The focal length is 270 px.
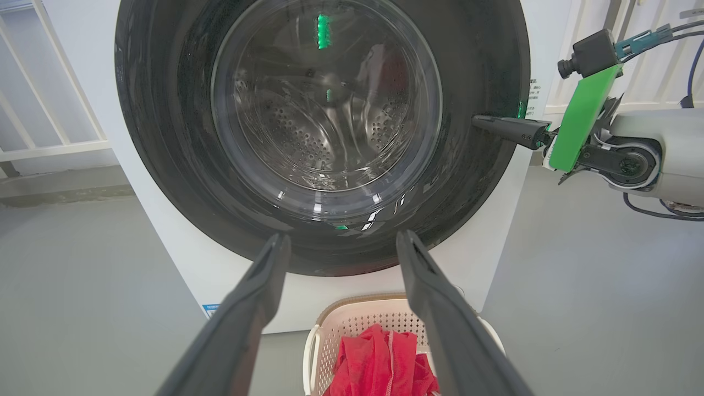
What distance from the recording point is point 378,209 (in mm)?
403

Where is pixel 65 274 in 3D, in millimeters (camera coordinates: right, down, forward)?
(-848, 246, 760)

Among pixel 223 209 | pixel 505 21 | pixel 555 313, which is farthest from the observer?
pixel 555 313

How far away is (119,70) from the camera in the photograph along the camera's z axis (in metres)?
0.260

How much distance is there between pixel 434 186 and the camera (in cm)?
36.4

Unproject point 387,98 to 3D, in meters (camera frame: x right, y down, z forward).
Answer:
(0.048, -0.122, 0.352)

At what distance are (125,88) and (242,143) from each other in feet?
0.443

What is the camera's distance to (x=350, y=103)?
361mm

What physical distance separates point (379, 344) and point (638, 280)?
27.37 inches

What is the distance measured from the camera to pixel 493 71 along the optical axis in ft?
0.922

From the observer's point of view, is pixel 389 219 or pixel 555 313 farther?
pixel 555 313

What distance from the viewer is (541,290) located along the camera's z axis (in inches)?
24.61

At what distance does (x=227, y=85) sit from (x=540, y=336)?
710 millimetres

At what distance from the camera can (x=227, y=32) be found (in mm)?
283

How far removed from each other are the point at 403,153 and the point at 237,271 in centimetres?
33.5

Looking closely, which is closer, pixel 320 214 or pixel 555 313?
pixel 320 214

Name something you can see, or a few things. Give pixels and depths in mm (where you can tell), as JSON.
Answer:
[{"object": "basket", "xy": [352, 322], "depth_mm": 495}, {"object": "door", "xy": [342, 237], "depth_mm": 401}, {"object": "white railing", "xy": [64, 148]}]

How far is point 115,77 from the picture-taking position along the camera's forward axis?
0.262 metres
